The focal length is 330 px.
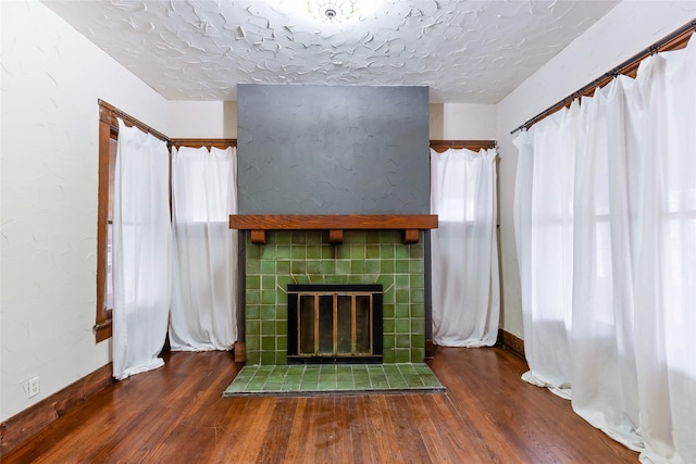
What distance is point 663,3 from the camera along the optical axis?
68.3 inches

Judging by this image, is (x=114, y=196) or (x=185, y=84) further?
(x=185, y=84)

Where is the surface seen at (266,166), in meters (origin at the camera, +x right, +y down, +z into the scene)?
(-0.74, -0.60, 3.03)

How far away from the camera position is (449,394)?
240 centimetres

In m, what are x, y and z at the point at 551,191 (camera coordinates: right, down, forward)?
(1.54, -0.30, 2.51)

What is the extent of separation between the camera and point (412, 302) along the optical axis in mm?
3078

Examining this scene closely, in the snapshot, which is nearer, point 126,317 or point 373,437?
point 373,437

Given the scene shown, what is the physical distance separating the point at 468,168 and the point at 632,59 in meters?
1.68

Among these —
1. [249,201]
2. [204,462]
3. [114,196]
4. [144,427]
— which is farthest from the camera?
[249,201]

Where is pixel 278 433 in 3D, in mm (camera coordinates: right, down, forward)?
(-403, 1174, 1932)

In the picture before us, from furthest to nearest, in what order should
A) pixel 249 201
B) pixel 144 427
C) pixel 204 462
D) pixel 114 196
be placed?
pixel 249 201 → pixel 114 196 → pixel 144 427 → pixel 204 462

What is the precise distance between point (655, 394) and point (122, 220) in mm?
3528

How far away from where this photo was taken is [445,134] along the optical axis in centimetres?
354

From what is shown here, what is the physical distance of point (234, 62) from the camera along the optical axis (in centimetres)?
266

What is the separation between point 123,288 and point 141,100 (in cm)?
166

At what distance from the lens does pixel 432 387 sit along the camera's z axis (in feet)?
8.10

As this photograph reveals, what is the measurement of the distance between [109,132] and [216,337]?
2069 millimetres

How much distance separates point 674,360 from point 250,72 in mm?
3338

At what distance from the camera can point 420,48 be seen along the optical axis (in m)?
2.48

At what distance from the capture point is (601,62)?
7.05 feet

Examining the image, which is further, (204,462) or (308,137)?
(308,137)

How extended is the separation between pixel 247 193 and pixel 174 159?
0.99m

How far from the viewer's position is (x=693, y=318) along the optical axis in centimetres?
150
